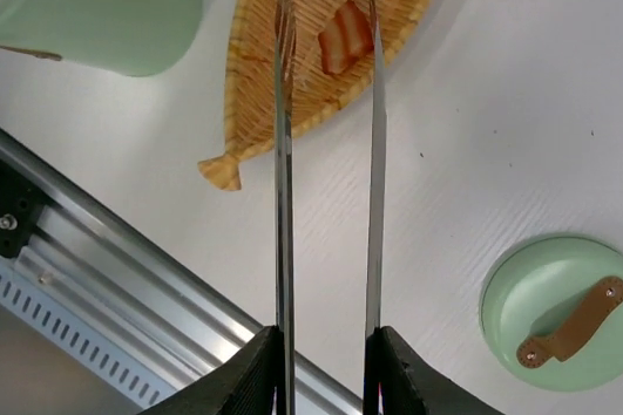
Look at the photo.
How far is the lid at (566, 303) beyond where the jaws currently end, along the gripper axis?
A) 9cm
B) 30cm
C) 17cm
A
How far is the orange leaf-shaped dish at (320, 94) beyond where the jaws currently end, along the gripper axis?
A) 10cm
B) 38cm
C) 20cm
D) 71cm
C
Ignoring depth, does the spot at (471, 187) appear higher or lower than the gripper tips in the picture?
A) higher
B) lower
A
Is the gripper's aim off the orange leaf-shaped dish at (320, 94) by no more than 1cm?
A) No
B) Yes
A
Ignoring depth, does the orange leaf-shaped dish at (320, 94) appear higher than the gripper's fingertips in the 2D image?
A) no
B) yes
B
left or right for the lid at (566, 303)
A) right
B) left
A
